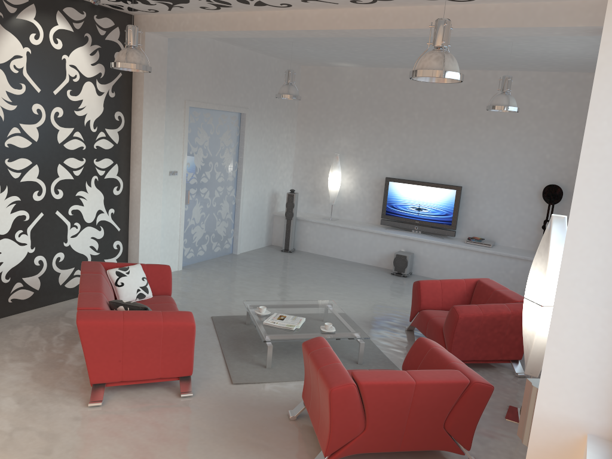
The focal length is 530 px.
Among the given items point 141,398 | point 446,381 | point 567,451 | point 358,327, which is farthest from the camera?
point 358,327

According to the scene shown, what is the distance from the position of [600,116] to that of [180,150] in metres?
6.56

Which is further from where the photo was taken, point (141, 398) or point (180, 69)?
point (180, 69)

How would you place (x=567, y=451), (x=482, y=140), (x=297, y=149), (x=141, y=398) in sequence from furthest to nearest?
1. (x=297, y=149)
2. (x=482, y=140)
3. (x=141, y=398)
4. (x=567, y=451)

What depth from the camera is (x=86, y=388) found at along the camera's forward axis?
175 inches

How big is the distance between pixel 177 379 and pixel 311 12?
3.82 metres

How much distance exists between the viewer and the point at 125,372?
4317mm

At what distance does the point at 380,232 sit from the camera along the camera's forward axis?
9300mm

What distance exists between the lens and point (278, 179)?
33.8 feet

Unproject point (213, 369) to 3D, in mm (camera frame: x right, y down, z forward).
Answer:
(-873, 1316, 4978)

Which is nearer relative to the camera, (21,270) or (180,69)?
(21,270)

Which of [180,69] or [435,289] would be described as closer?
[435,289]

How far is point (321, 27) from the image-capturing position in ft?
17.8

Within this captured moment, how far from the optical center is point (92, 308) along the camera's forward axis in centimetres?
426

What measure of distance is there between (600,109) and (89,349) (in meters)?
3.83

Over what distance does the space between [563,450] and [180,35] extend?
6157 millimetres

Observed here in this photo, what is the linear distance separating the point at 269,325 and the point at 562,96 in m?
6.05

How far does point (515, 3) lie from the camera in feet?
14.9

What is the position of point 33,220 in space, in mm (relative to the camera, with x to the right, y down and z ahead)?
(-3026, -96, 5879)

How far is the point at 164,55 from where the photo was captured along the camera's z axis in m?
6.92

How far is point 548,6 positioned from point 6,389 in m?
5.48

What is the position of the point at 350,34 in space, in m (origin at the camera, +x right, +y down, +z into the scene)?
(0.47, -2.05, 5.56)

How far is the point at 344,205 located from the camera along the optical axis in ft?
33.7
